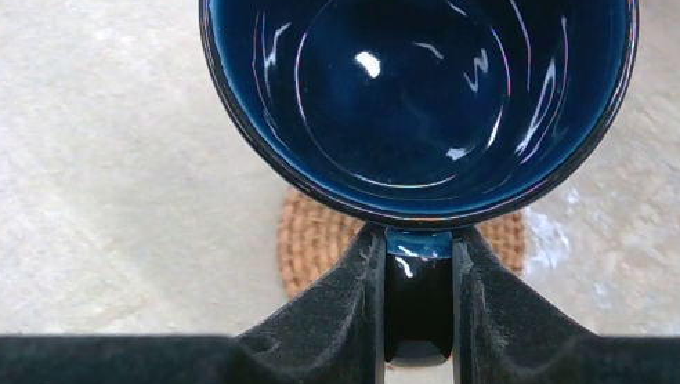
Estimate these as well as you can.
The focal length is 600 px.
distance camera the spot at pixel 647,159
10.7 in.
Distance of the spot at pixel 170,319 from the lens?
9.9 in.
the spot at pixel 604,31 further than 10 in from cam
No.
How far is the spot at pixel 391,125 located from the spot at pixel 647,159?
6.6 in.
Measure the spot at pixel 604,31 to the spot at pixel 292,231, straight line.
6.2 in.
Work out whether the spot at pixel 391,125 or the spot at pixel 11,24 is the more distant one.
The spot at pixel 11,24.
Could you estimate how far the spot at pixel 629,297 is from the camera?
10.5 in.
